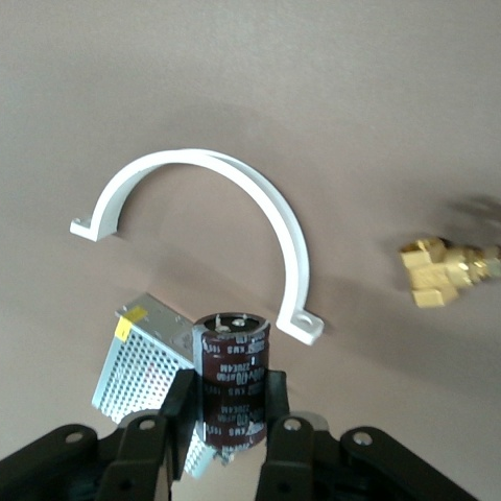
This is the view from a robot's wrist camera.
What does the capacitor at (234, 376) measure lengthwise? Answer: 5.2 cm.
Can I get the width of the capacitor at (234, 376)? Answer: 2.3 cm.
Do you think the white curved clamp at (268, 199) or the capacitor at (234, 376) is closer to the camera? Answer: The capacitor.
